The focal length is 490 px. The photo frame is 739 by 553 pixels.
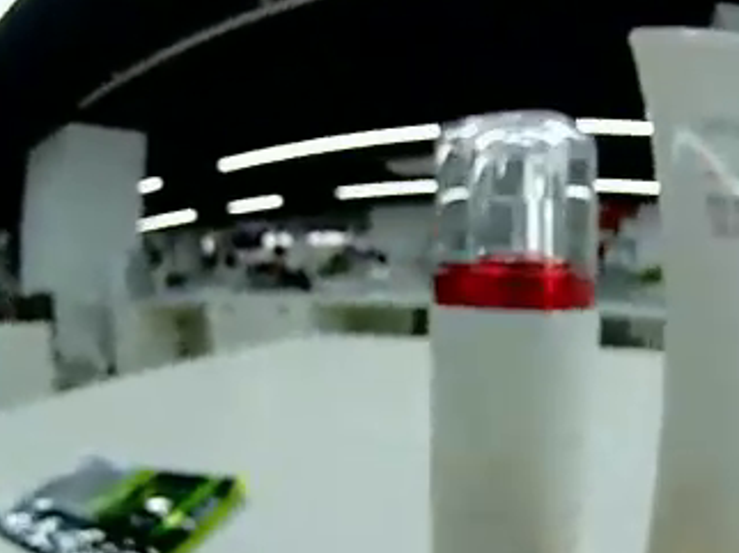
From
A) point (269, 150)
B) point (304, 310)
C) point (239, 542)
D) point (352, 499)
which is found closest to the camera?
point (239, 542)

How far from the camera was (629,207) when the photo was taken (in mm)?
4368

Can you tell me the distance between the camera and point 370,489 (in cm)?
27.1

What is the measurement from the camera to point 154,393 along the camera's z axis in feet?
1.79

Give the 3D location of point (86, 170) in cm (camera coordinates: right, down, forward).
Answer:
(-256.0, -106.2, 380.8)

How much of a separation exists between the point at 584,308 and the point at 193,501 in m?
0.24

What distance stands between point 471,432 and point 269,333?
9.187ft

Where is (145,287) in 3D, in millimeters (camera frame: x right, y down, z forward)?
(-1855, 14, 3754)

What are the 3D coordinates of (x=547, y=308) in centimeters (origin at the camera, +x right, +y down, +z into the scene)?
(3.8, 0.6, 10.0)

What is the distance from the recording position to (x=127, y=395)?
0.53 m

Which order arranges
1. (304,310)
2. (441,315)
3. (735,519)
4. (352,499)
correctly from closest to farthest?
1. (735,519)
2. (441,315)
3. (352,499)
4. (304,310)

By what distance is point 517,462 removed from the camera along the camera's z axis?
99 millimetres

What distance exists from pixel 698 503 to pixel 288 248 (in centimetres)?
453.8

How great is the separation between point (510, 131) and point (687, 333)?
58 millimetres

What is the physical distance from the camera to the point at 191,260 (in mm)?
4611

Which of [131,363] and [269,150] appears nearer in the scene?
[131,363]

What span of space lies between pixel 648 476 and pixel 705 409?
0.24 meters

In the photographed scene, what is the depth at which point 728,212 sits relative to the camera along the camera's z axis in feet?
0.24

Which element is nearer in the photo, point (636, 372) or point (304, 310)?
point (636, 372)

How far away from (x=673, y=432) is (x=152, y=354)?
11.485 feet

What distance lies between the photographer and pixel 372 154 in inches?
188.99

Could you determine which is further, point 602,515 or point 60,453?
point 60,453

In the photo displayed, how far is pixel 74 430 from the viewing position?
399 millimetres
